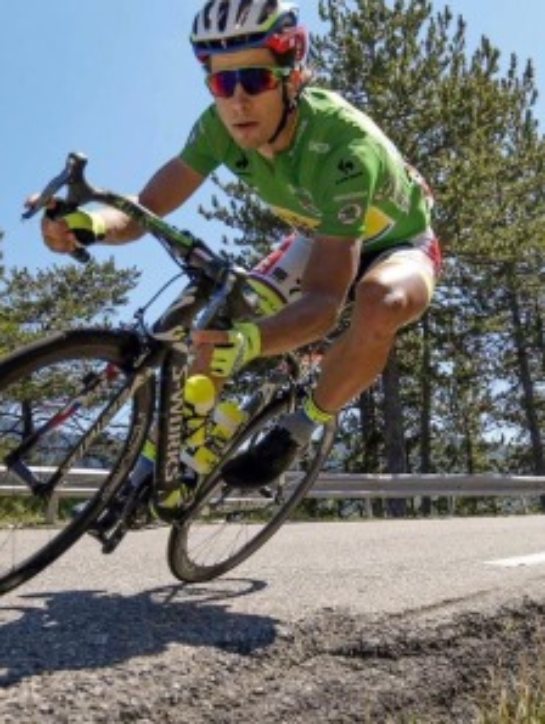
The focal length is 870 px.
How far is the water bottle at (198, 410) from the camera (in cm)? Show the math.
Edge pixels: (202, 374), (192, 446)
Physical size ≈ 25.9 cm
Size in pixels = sqrt((202 - 192)^2 + (446 - 374)^2) = 73 px
Depth = focal length * physical size / size in pixels = 870 * 25.9 / 73 = 308.7 cm
